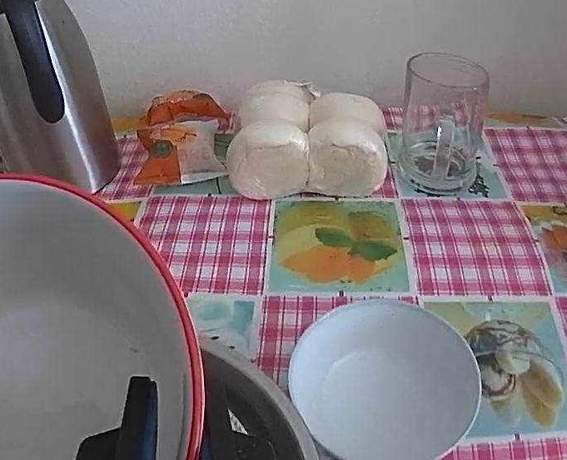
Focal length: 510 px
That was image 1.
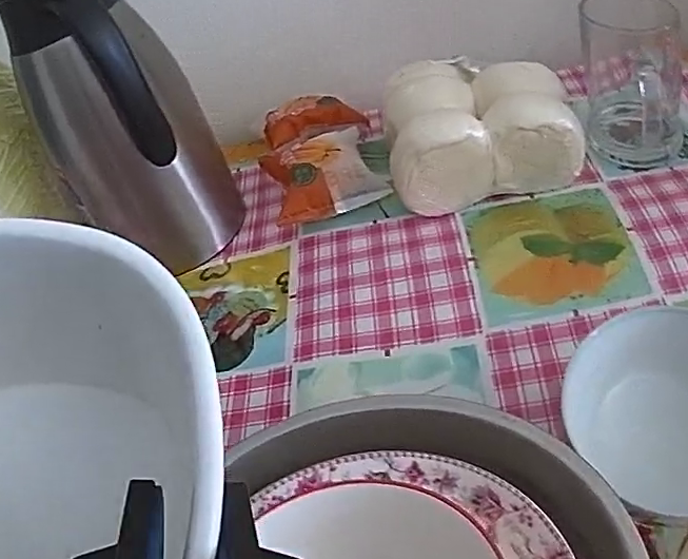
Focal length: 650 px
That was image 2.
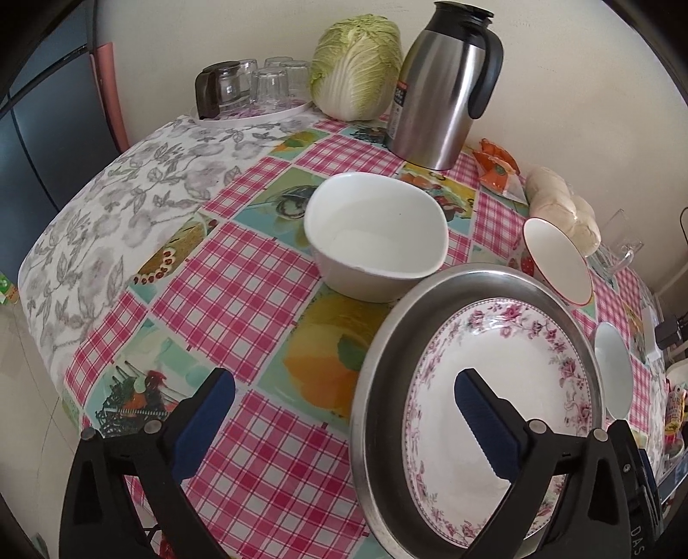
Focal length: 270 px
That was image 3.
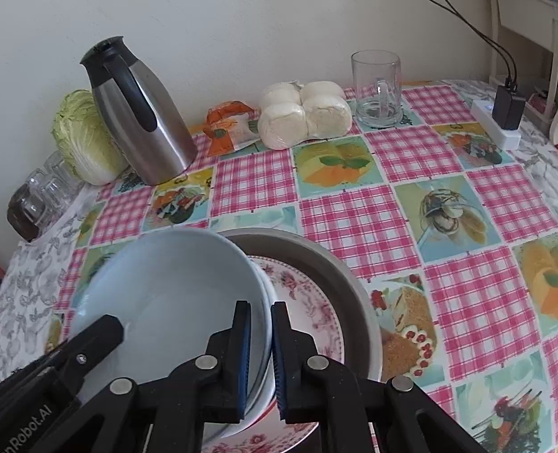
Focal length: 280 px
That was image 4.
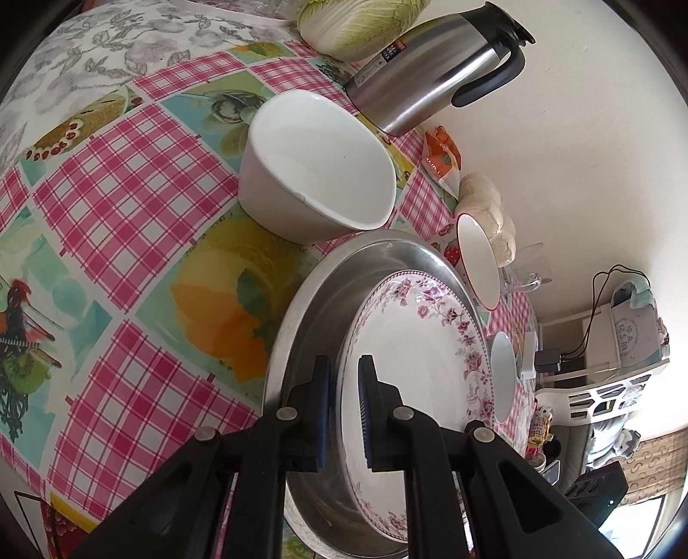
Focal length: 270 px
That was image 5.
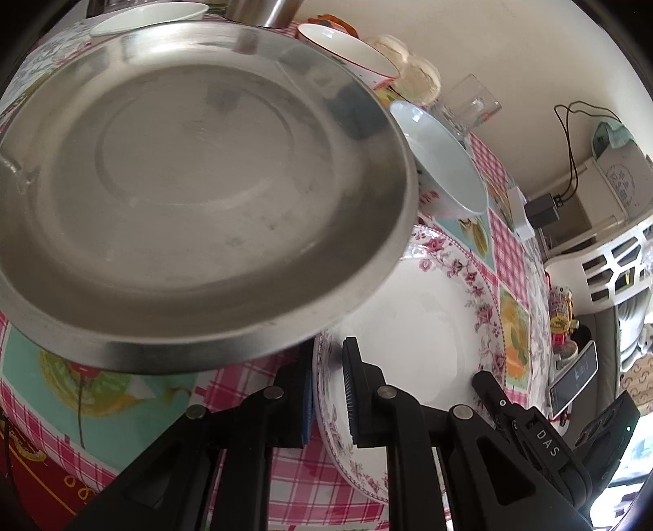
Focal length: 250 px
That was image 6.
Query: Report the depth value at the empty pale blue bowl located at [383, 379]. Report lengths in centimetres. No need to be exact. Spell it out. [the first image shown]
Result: Thirty-one centimetres
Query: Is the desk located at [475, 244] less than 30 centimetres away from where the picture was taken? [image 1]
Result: No
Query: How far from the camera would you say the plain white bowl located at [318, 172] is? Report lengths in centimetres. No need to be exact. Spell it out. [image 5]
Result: Twenty-one centimetres
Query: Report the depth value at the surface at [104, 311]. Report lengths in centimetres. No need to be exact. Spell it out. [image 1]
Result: Fifteen centimetres
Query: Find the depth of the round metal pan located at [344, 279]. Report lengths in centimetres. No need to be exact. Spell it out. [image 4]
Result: Twenty-one centimetres
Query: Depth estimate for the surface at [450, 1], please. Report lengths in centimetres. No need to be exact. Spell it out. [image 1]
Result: Fifty-six centimetres
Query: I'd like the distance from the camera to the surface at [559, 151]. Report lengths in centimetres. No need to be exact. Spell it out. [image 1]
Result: Fifty-four centimetres
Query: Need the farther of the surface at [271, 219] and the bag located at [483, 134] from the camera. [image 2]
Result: The surface at [271, 219]
